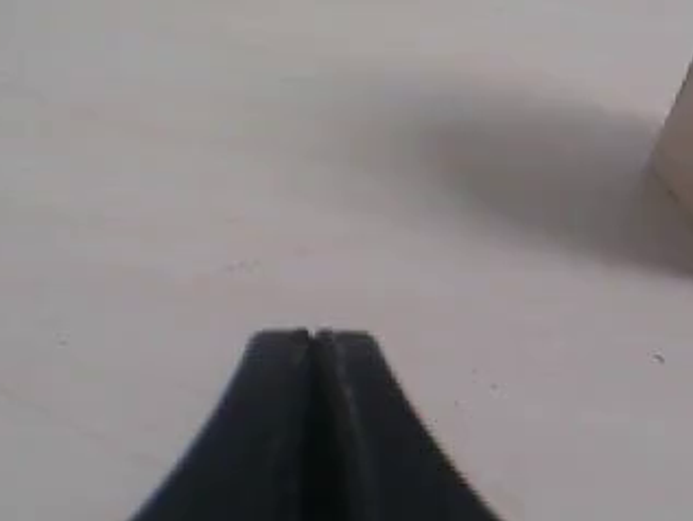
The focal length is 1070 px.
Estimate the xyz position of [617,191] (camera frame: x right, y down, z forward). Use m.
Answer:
(0.113, -0.029, 0.453)

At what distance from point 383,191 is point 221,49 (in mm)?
114

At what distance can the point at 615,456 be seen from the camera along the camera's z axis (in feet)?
1.15

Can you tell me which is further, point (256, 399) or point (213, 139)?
point (213, 139)

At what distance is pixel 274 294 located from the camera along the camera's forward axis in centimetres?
37.4

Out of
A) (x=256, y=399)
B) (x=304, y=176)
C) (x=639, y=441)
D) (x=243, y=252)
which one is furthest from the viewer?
(x=304, y=176)

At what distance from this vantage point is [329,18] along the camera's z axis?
51.9 cm

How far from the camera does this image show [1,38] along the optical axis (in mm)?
458

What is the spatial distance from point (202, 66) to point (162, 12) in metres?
0.05

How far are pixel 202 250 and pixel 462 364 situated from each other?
99mm

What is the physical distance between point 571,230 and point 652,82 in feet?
0.45

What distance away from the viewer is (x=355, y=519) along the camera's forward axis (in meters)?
0.08

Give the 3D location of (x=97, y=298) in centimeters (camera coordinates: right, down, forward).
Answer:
(-8.2, 1.2, 35.8)

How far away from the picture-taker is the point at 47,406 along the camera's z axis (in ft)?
1.06

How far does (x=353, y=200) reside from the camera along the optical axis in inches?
16.47

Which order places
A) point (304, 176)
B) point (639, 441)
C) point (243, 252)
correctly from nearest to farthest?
point (639, 441) → point (243, 252) → point (304, 176)

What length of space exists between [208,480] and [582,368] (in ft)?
0.99

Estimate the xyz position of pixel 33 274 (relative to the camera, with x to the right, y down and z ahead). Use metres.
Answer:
(-0.105, 0.005, 0.361)

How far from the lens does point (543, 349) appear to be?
1.239 feet

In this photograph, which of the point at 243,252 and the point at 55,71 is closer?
the point at 243,252

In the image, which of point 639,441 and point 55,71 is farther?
point 55,71

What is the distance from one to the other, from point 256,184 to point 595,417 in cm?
15.0

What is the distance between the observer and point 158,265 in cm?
37.3
